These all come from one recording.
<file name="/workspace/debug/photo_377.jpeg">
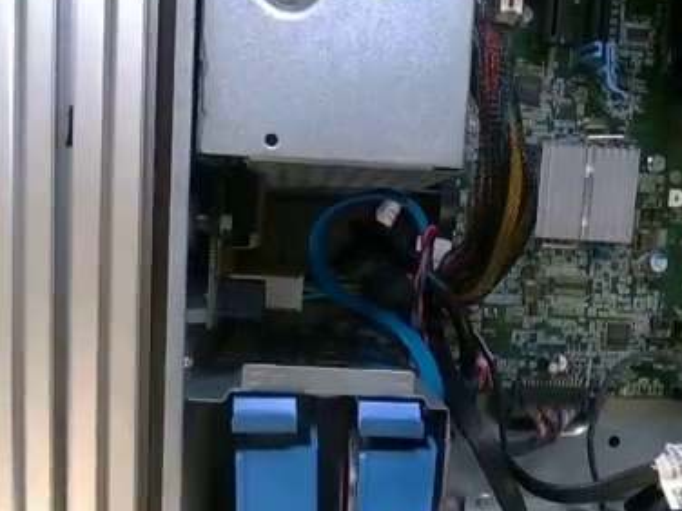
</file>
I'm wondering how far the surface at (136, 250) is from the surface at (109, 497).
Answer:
12.1 cm.
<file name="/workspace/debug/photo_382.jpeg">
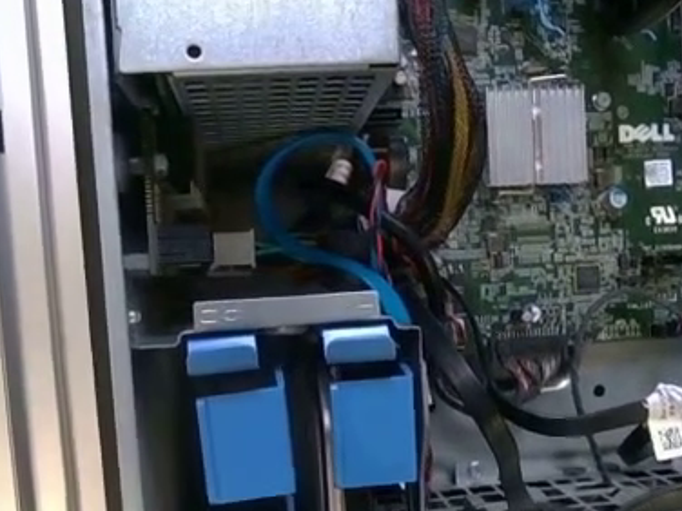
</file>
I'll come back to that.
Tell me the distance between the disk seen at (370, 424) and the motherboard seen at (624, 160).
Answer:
21.1 cm.
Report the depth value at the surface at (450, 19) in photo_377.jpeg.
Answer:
17.2 cm.
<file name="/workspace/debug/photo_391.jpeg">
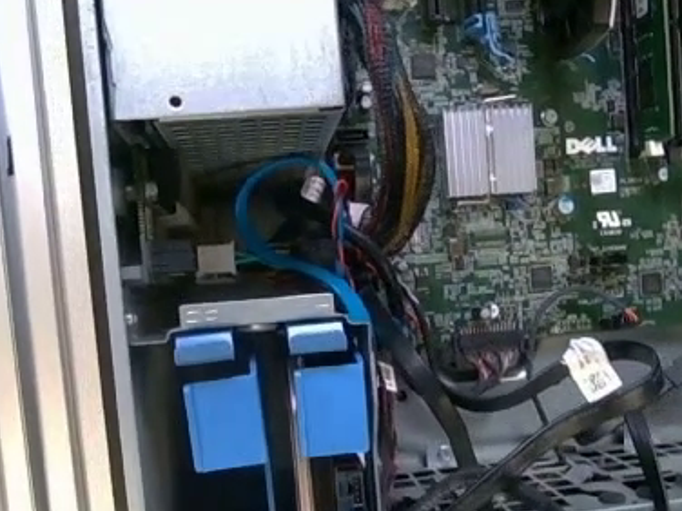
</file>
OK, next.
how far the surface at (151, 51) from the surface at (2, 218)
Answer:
19.9 cm.
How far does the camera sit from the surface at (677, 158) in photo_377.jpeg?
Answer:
32.5 cm.
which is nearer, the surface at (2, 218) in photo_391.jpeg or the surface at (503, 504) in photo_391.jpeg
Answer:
The surface at (503, 504) in photo_391.jpeg.
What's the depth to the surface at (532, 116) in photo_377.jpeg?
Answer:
32.0 cm.
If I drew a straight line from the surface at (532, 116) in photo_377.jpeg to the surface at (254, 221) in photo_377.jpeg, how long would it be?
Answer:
15.9 cm.
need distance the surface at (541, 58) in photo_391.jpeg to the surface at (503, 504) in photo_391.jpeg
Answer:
21.2 cm.
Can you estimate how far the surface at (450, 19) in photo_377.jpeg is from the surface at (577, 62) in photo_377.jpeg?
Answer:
16.5 cm.
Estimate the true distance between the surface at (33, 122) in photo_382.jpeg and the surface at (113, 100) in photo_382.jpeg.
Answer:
18.9 cm.
